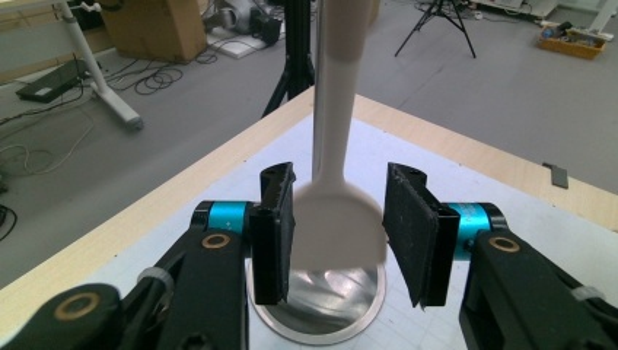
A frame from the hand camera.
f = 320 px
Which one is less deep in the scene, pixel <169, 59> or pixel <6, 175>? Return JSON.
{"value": "pixel <6, 175>"}
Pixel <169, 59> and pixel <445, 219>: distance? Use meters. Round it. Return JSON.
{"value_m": 2.4}
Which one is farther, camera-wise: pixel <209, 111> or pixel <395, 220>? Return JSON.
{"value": "pixel <209, 111>"}
